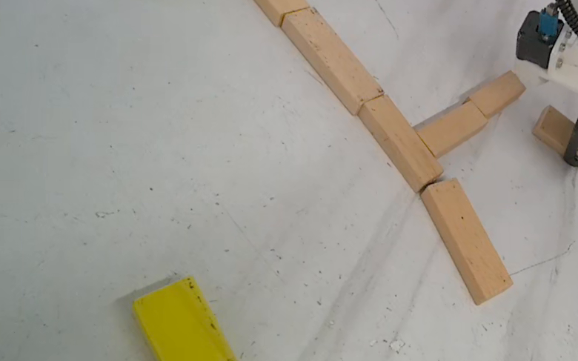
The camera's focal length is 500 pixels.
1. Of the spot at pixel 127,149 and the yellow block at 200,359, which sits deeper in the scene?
spot at pixel 127,149
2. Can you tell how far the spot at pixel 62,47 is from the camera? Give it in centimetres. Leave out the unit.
36.5
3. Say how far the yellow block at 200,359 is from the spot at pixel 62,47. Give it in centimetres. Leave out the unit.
19.9
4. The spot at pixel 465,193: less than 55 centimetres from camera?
yes
